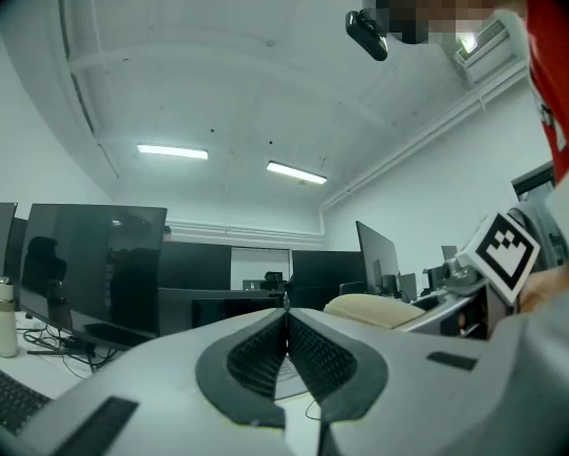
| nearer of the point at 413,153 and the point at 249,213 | point at 413,153 |
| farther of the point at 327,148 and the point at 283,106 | point at 327,148 |
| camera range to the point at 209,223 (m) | 3.0 |
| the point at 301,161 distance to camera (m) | 3.1 |
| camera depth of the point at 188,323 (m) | 0.4 |
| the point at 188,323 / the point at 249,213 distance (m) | 3.2 |
